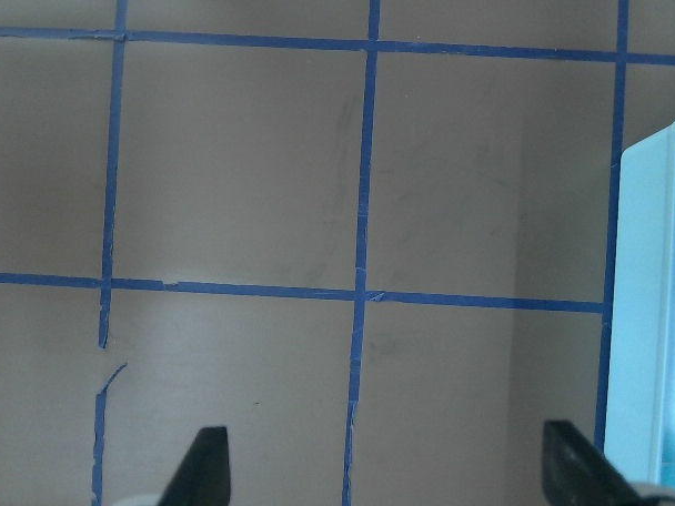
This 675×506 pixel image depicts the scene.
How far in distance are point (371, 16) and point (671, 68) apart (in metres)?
0.29

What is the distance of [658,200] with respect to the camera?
40.9cm

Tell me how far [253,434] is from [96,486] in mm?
164

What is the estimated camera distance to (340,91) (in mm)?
491

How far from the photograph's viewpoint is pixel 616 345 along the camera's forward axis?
47.5 centimetres

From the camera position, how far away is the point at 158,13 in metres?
0.49

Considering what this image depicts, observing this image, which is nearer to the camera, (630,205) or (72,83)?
(630,205)

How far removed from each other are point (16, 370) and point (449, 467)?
0.43 metres

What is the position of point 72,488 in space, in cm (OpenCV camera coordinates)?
(-25.9, 23.1, 50.8)

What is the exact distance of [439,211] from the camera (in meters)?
0.49

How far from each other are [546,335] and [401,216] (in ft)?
0.59

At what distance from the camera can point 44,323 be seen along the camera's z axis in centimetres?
50.4

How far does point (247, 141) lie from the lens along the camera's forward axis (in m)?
0.49

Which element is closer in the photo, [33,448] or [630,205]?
[630,205]

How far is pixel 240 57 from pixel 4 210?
0.27 m

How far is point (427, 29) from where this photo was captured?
1.597 ft

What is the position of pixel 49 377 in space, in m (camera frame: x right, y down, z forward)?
(-0.280, 0.122, 0.506)

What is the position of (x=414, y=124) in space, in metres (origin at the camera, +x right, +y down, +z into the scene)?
(0.073, -0.122, 0.490)

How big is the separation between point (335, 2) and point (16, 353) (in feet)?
1.50

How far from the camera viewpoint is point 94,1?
0.49 metres
